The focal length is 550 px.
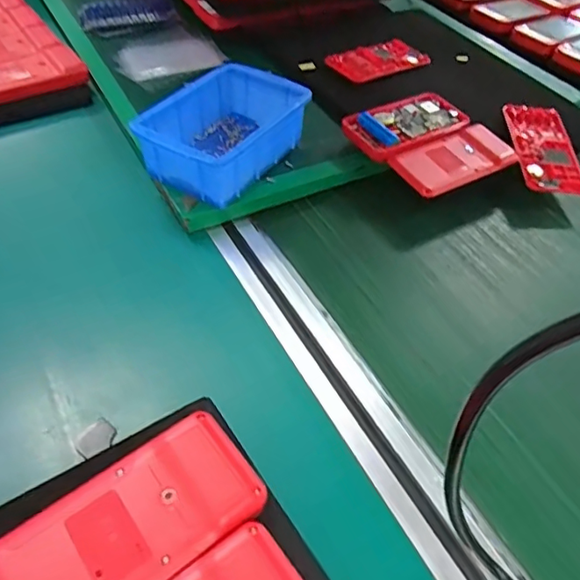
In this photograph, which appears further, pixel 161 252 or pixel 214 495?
pixel 161 252

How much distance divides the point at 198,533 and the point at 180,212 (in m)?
0.28

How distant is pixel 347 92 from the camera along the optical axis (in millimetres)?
620

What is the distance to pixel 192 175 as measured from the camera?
0.47 meters

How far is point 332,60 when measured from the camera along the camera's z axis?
62.4 centimetres

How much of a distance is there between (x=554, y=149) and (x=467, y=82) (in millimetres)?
176

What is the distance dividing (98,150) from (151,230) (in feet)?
0.46

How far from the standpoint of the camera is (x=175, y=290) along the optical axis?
31.33 inches

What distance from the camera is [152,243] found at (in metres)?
0.76

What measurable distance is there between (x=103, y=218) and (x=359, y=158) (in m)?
0.36

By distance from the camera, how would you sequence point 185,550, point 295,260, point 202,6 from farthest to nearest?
point 202,6
point 295,260
point 185,550

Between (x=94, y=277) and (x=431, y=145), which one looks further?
(x=94, y=277)

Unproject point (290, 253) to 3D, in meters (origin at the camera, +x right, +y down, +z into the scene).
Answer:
(0.001, -0.033, 0.495)

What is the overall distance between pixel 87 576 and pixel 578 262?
1.482 feet

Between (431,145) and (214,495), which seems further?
(431,145)

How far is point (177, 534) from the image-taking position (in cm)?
26.2

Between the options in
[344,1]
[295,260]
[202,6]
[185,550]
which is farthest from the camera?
[344,1]

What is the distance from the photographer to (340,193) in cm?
51.4

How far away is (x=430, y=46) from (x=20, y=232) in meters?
0.56

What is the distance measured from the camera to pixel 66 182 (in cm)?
66.0

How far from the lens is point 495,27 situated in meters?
0.75

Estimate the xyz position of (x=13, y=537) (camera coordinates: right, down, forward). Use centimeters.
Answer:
(-12.7, 11.4, 26.1)

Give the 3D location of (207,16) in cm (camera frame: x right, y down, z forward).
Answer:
(-10.1, -33.5, 67.3)
